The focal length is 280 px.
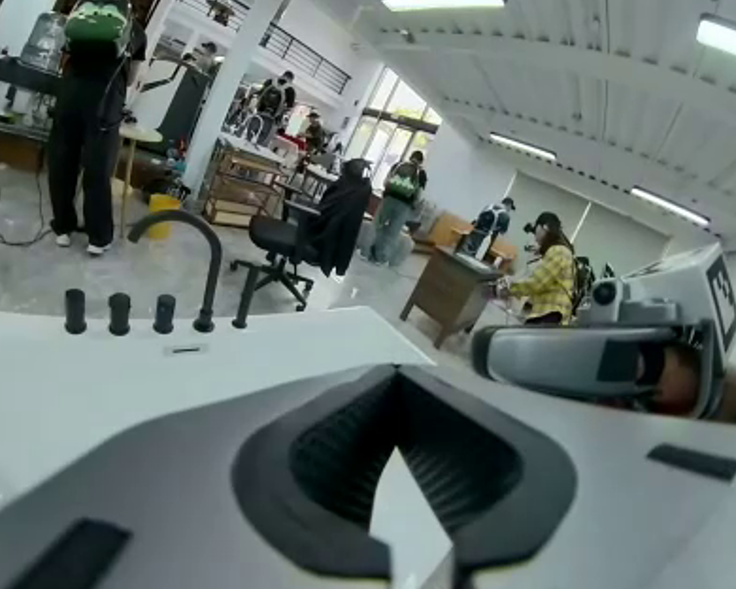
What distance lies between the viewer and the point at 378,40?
2464mm

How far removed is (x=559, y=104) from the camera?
2.265 meters

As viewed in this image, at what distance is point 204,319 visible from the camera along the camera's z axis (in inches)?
25.82

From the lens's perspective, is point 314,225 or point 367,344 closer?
point 367,344

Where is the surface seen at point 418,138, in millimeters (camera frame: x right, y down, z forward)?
(783, -2459, 4027)

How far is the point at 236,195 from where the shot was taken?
101.29 inches

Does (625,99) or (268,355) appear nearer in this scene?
(268,355)

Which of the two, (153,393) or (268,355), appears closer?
(153,393)

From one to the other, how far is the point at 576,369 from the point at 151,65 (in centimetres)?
345.1

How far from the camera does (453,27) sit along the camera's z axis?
1811mm

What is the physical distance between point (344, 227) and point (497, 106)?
3.227 meters

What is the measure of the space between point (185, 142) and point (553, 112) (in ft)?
13.662

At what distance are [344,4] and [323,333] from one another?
3286 mm

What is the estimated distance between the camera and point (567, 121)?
2510 millimetres

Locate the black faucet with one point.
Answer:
(214,259)

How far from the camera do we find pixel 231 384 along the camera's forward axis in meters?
0.626

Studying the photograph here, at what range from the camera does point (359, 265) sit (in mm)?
3100

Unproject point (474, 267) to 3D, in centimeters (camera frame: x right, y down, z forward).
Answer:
(78.2, -18.3, 201.2)
